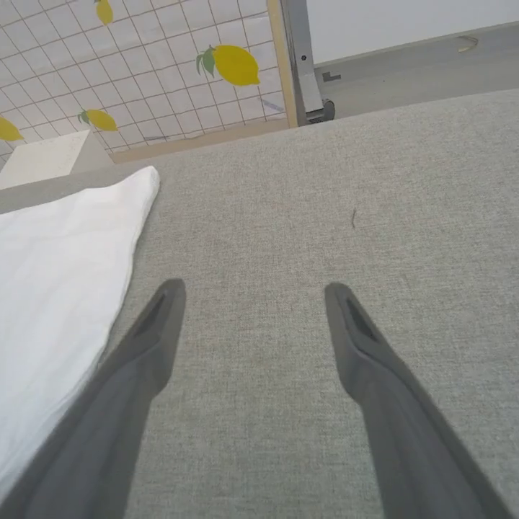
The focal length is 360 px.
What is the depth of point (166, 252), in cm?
23.4
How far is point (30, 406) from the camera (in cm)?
18.6
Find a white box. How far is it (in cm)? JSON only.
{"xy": [47, 159], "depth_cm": 82.6}
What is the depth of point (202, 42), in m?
0.686
